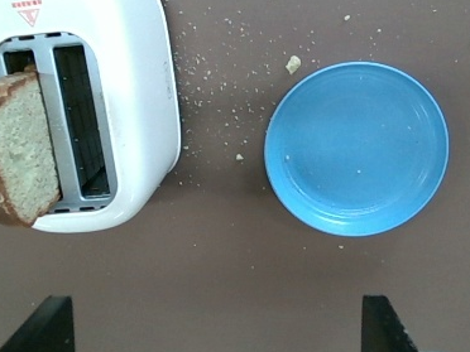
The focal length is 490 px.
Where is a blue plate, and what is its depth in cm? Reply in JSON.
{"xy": [356, 138], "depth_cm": 54.5}
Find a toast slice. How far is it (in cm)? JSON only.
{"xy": [12, 159], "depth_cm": 34.6}
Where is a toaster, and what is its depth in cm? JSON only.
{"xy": [85, 22], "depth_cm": 37.3}
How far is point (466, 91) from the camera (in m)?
0.533
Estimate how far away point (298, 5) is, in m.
0.520
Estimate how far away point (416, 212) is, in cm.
54.3
